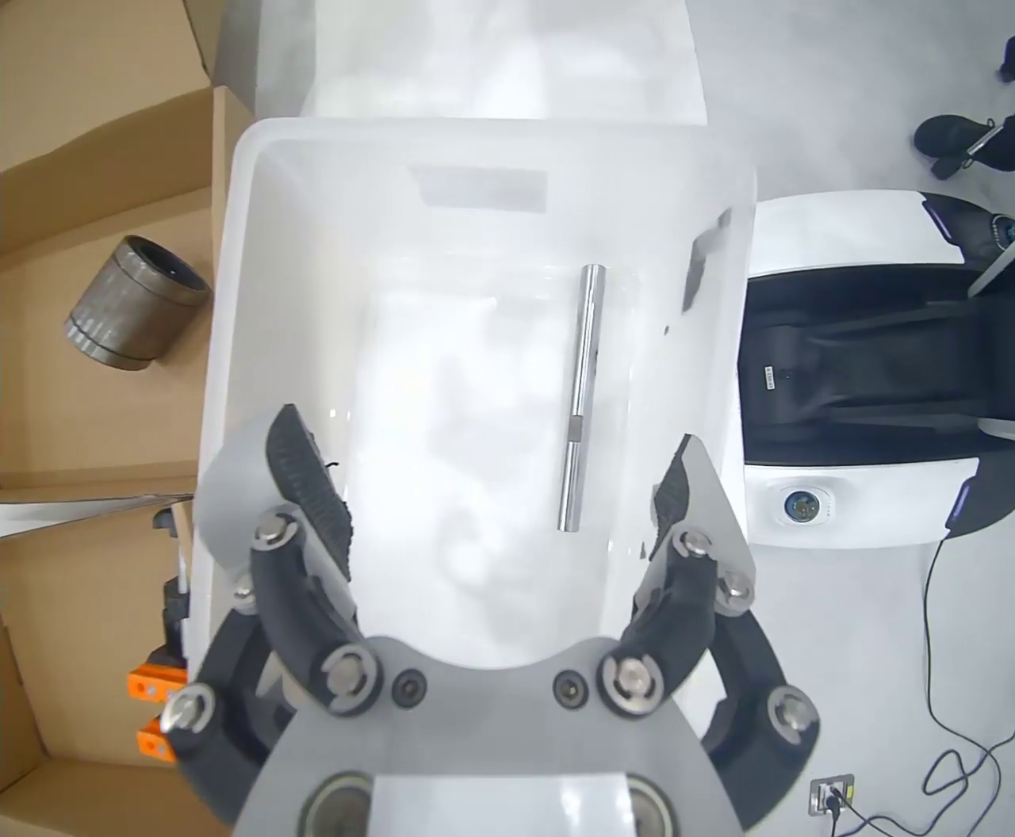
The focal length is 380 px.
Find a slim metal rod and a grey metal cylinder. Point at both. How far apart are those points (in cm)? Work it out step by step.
Slim metal rod: pixel (582, 398), depth: about 22.4 cm
Grey metal cylinder: pixel (135, 304), depth: about 21.3 cm
Gap in the image plane: about 27.0 cm
Depth gap = 22.4 - 21.3 = 1.1 cm
Total distance = sqrt(gap in the image plane^2 + depth gap^2) = sqrt(27.0^2 + 1.1^2) = 27.0 cm
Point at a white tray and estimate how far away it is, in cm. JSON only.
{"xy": [239, 334], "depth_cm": 15.4}
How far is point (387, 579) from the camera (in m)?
0.240
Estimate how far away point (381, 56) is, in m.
0.242
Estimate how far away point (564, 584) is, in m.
0.227
